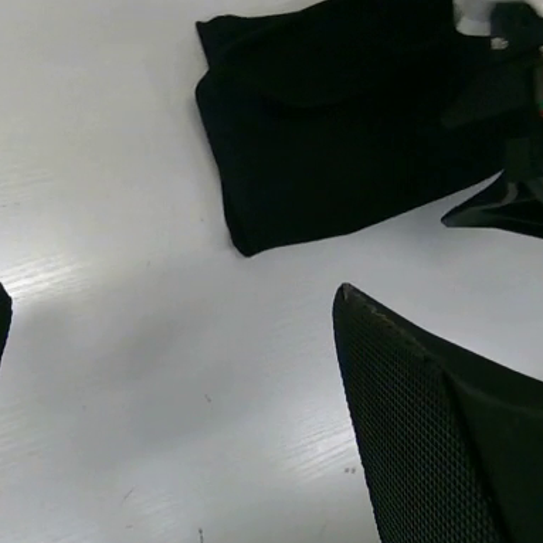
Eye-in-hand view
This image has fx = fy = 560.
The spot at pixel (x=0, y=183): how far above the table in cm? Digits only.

0.0

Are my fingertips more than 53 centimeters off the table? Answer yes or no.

No.

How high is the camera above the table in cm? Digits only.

38.1

